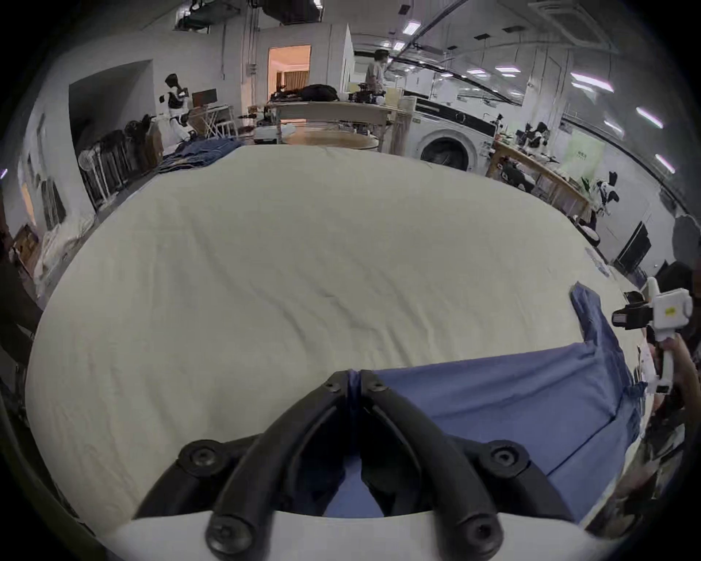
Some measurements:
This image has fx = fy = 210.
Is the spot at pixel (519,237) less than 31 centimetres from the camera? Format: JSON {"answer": false}
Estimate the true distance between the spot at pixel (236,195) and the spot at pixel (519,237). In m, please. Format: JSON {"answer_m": 0.644}
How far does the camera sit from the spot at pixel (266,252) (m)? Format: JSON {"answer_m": 0.254}
